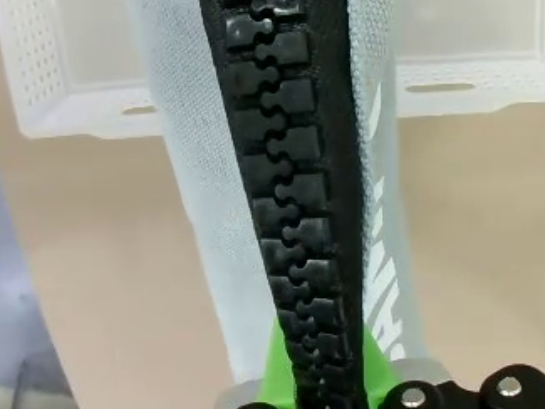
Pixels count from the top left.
Input: Quick one: point (178, 242) or point (200, 155), which is farther out from the camera?
1) point (200, 155)
2) point (178, 242)
Output: 2) point (178, 242)
Input: Quick one: point (170, 215) or point (301, 398), which is farther out from the camera?
1) point (170, 215)
2) point (301, 398)
Output: 1) point (170, 215)
Input: Quick one: point (349, 403) or point (274, 126), which is farther out from the camera?
1) point (274, 126)
2) point (349, 403)
Output: 2) point (349, 403)
Input: What's the distance between point (274, 126) and point (200, 155)?
1) 0.062 metres
2) 0.039 metres
Output: 1) 0.062 metres
Input: What's the depth of point (354, 269) in this frame?
1) 0.186 metres
2) 0.109 metres
Output: 2) 0.109 metres
